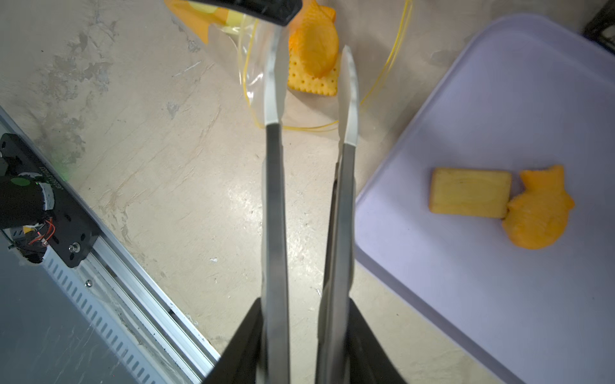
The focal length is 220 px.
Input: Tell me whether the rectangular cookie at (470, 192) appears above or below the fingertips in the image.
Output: The rectangular cookie at (470, 192) appears above the fingertips in the image.
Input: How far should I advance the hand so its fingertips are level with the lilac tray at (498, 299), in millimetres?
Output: About 68 millimetres.
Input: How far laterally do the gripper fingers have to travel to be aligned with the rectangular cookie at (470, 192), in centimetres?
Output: My estimate is 13.6 centimetres right.
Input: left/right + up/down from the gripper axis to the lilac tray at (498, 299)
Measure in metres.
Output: It's 0.169 metres right and 0.076 metres down.
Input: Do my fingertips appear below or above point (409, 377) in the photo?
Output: In the photo, the fingertips are above point (409, 377).
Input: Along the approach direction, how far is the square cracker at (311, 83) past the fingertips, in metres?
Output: 0.139 metres in the pointing direction.
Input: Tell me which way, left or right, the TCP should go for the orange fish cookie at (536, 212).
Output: right
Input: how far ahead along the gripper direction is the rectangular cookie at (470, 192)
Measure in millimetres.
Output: About 98 millimetres.
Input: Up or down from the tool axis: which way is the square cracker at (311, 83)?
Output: You'd move up.
